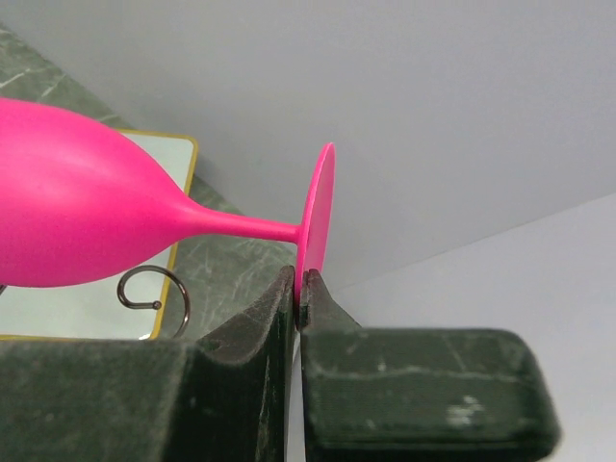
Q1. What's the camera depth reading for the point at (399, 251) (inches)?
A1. 26.2

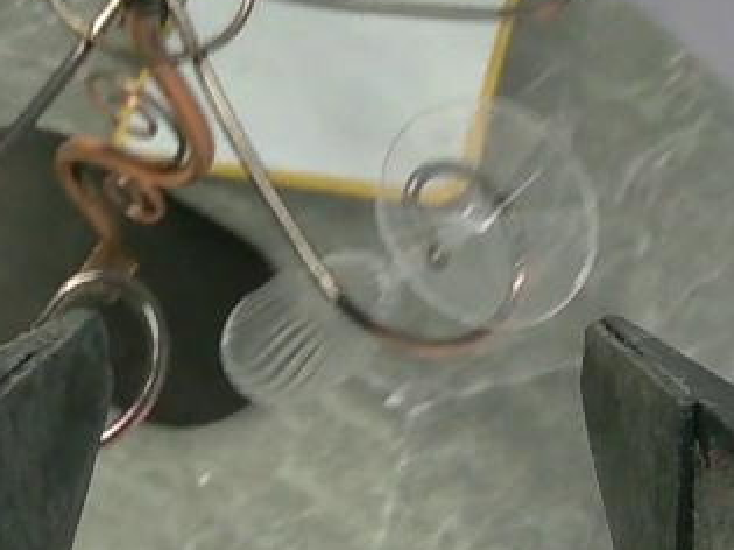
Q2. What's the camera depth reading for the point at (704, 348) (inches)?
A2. 25.7

